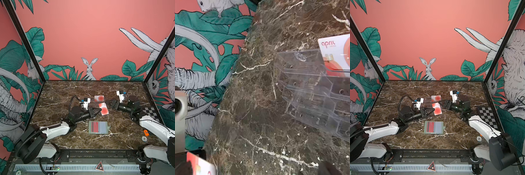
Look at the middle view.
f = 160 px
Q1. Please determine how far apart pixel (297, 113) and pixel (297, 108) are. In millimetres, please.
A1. About 13 millimetres.

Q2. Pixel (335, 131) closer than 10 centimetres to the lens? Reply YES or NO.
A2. NO.

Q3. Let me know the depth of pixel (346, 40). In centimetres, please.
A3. About 20.1 centimetres.

